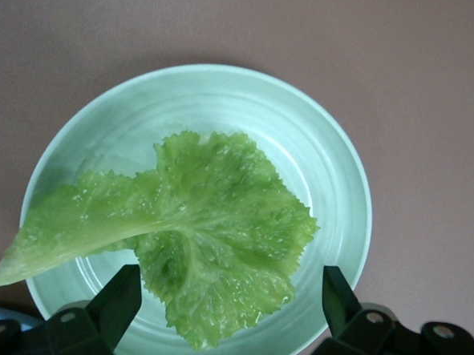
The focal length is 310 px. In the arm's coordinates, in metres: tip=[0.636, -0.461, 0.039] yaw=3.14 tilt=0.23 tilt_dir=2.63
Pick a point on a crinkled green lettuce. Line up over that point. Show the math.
Crinkled green lettuce: at (217, 232)
Going straight down, the gripper lands at: (225, 261)
Error right in the image ≈ -0.004 m
Error up in the image ≈ 0.018 m
Image right, in the arm's axes = (cos(yaw), sin(yaw)) = (cos(3.14), sin(3.14)) = (-1.000, 0.002)
Image up, in the arm's axes = (-sin(yaw), cos(yaw)) = (-0.002, -1.000)
Move = error right × image right + error up × image up = -0.004 × (-1.000, 0.002) + 0.018 × (-0.002, -1.000) = (0.004, -0.018) m
New position = tip + move = (0.636, -0.461) + (0.004, -0.018) = (0.640, -0.479) m
Length of the move = √(0.004² + (-0.018)²) = 0.018 m
Lined up before the move (within 0.02 m)? 0.018 < 0.02, so yes
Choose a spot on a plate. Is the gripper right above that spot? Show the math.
Plate: at (201, 98)
Going straight down, the gripper lands at: (225, 261)
Error right in the image ≈ -0.009 m
Error up in the image ≈ 0.096 m
Image right, in the arm's axes = (cos(yaw), sin(yaw)) = (cos(3.14), sin(3.14)) = (-1.000, 0.002)
Image up, in the arm's axes = (-sin(yaw), cos(yaw)) = (-0.002, -1.000)
Move = error right × image right + error up × image up = -0.009 × (-1.000, 0.002) + 0.096 × (-0.002, -1.000) = (0.009, -0.096) m
New position = tip + move = (0.636, -0.461) + (0.009, -0.096) = (0.645, -0.557) m
Length of the move = √(0.009² + (-0.096)²) = 0.096 m
Lined up (within 0.02 m)? 0.096 ≥ 0.02, so no
